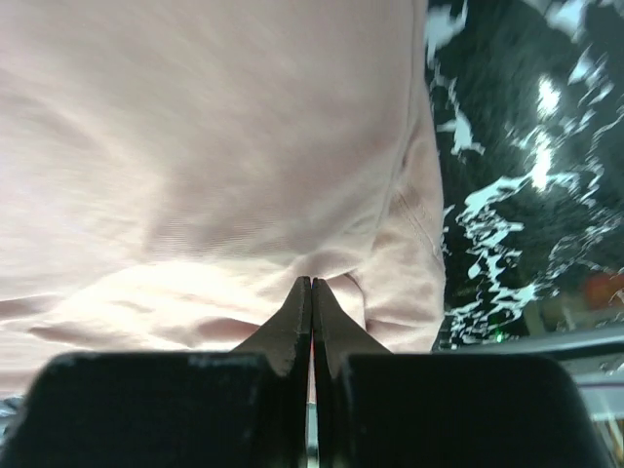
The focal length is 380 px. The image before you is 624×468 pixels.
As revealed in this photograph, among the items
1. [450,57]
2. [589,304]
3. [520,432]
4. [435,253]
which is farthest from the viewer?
[589,304]

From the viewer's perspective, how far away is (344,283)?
0.20m

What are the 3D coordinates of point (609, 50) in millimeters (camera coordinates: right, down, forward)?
(83, -53, 106)

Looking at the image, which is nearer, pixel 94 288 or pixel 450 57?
pixel 450 57

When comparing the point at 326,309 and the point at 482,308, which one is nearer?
the point at 326,309

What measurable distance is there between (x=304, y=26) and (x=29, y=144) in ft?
0.30

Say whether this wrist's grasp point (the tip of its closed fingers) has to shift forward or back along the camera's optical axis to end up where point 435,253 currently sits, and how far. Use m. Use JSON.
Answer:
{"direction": "forward", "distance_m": 0.024}

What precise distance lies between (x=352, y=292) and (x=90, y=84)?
150 mm

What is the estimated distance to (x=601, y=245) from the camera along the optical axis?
19.4cm

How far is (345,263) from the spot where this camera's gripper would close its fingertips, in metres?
0.03

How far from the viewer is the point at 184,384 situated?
0.03 meters

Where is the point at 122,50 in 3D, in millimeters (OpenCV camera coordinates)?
(-49, -47, 95)

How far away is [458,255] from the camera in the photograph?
0.20 m

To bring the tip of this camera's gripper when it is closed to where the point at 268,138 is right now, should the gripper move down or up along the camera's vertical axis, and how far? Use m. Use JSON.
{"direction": "up", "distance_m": 0.051}

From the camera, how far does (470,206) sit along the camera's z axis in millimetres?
163

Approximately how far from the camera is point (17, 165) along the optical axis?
4.79 inches

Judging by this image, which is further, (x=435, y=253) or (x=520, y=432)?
(x=435, y=253)

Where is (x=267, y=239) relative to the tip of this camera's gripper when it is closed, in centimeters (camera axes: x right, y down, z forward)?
(-1.8, -1.9, 0.5)

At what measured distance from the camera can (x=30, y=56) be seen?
9.3 centimetres

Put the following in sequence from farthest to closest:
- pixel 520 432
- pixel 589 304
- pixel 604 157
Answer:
1. pixel 589 304
2. pixel 604 157
3. pixel 520 432

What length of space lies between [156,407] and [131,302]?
20.1 cm

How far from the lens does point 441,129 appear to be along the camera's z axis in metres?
0.13

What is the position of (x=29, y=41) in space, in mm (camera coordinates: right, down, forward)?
(-68, -47, 90)

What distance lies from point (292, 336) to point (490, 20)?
95mm

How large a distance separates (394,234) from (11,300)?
7.98 inches

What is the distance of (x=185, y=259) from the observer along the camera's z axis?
0.539 feet

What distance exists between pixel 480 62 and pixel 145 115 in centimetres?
9.8
